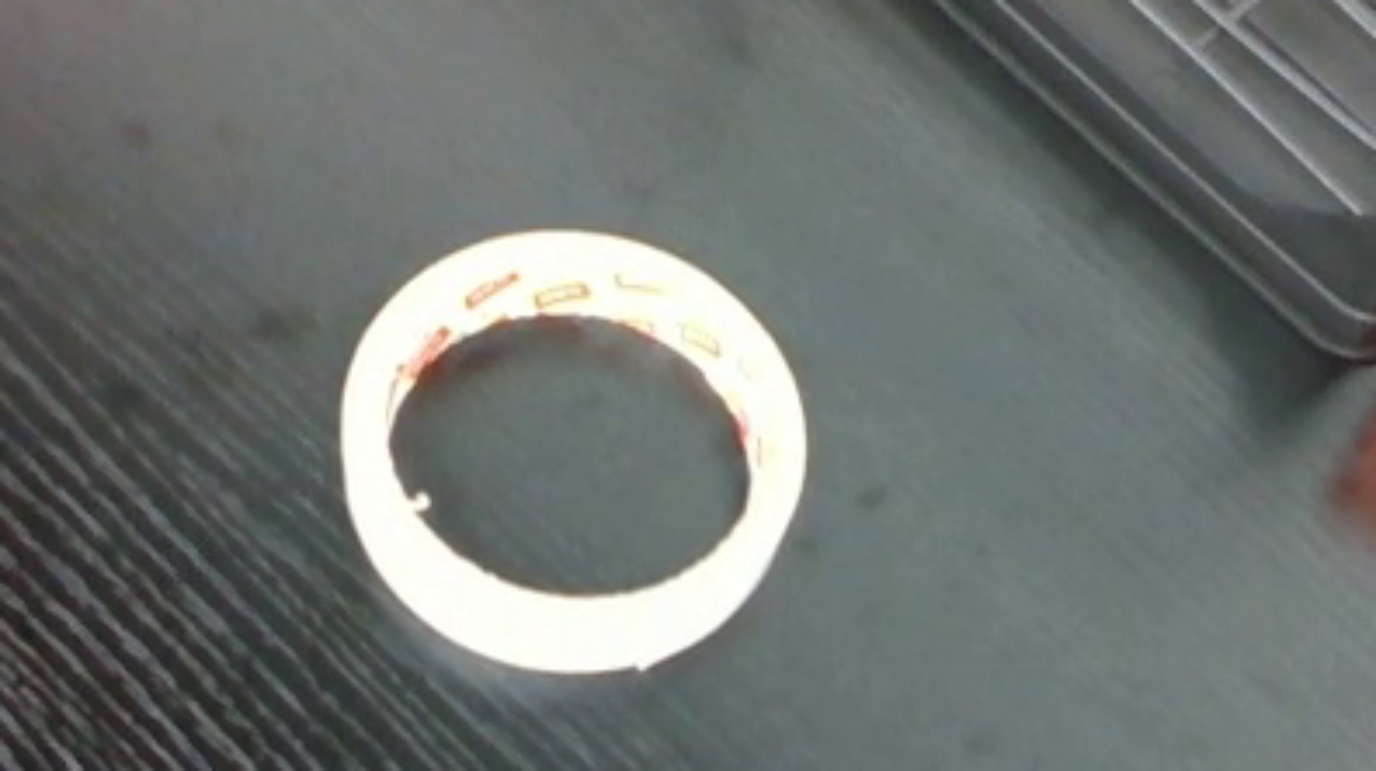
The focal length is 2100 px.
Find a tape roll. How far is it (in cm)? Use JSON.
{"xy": [575, 449], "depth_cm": 44.7}
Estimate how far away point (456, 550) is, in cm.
43.3
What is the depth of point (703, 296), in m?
0.451
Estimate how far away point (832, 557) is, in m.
0.447
